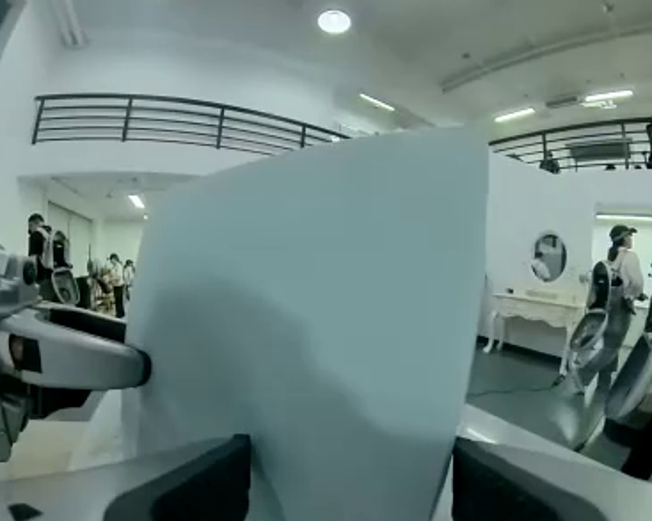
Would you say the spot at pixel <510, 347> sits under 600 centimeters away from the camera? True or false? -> true
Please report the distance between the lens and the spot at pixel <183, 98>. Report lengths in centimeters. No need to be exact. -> ~404 centimeters
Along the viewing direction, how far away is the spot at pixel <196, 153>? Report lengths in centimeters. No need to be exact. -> ~407 centimeters
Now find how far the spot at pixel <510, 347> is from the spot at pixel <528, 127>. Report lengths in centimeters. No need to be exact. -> ~688 centimeters
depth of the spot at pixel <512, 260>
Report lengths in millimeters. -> ~2944 millimeters
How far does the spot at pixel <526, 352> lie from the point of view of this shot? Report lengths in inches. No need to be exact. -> ~104 inches
